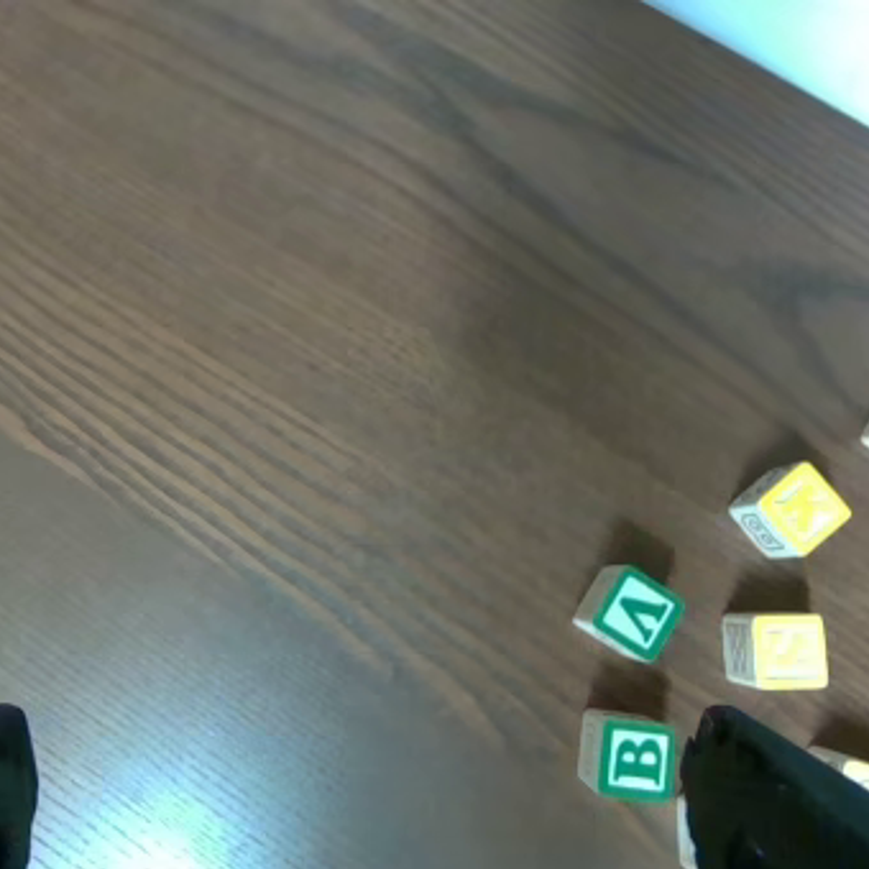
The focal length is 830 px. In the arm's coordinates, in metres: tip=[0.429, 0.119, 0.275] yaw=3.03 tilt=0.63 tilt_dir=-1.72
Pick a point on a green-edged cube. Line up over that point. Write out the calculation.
Green-edged cube: pixel (630, 614)
Going straight down, the gripper lands at: (333, 644)
Gap right in the image ≈ 0.123 m
Gap up in the image ≈ 0.015 m
Image right, in the arm's axes = (cos(yaw), sin(yaw)) = (cos(3.03), sin(3.03)) = (-0.994, 0.111)
Image up, in the arm's axes = (-sin(yaw), cos(yaw)) = (-0.111, -0.994)
Move = gap right * image right + gap up * image up = 0.123 * (-0.994, 0.111) + 0.015 * (-0.111, -0.994) = (-0.124, -0.001) m
Target = tip + move = (0.429, 0.119) + (-0.124, -0.001) = (0.305, 0.118) m
Distance to move = sqrt((-0.124)^2 + (-0.001)^2) = 0.124 m
Already lined up (within 0.02 m)? 0.124 >= 0.02, so no
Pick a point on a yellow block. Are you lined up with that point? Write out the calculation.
Yellow block: pixel (803, 507)
Going straight down, the gripper lands at: (333, 644)
Gap right in the image ≈ 0.199 m
Gap up in the image ≈ 0.059 m
Image right, in the arm's axes = (cos(yaw), sin(yaw)) = (cos(3.03), sin(3.03)) = (-0.994, 0.111)
Image up, in the arm's axes = (-sin(yaw), cos(yaw)) = (-0.111, -0.994)
Move = gap right * image right + gap up * image up = 0.199 * (-0.994, 0.111) + 0.059 * (-0.111, -0.994) = (-0.204, -0.037) m
Target = tip + move = (0.429, 0.119) + (-0.204, -0.037) = (0.225, 0.082) m
Distance to move = sqrt((-0.204)^2 + (-0.037)^2) = 0.207 m
Lined up (within 0.02 m)? 0.207 >= 0.02, so no
